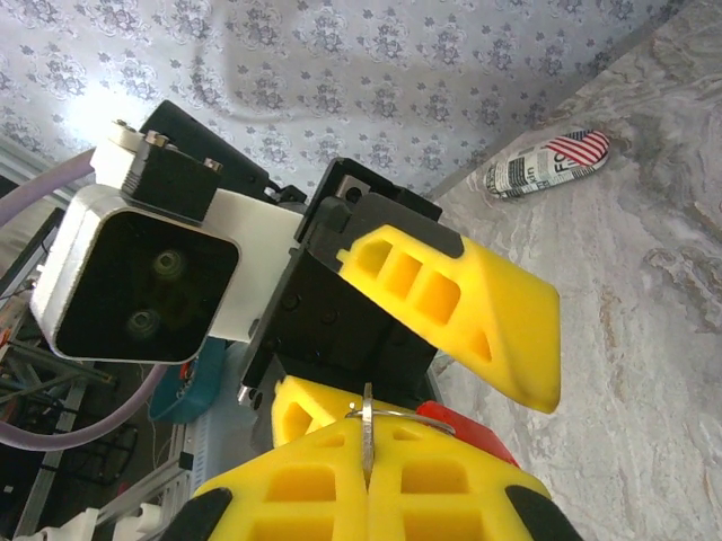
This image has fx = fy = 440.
### How far into the scene is the flat silver key @ <366, 429>, counting from the camera (cm)? Just the number.
7.7

### Taking 20 centimeters as the threshold, is pixel <274, 409> beyond it from the camera? True or false?
False.

### Going by depth from the camera, is pixel <158, 201> the nearer one relative to pixel <417, 141>? True or false?
True.

### How far into the scene is pixel <220, 159>, counting from the camera (cm)? Just the number.
20.3

### What distance separates pixel <675, 151> from the camera (cm)? Just the number.
49.3

### Is pixel <540, 94> or pixel <27, 493> the nearer one?
pixel <540, 94>

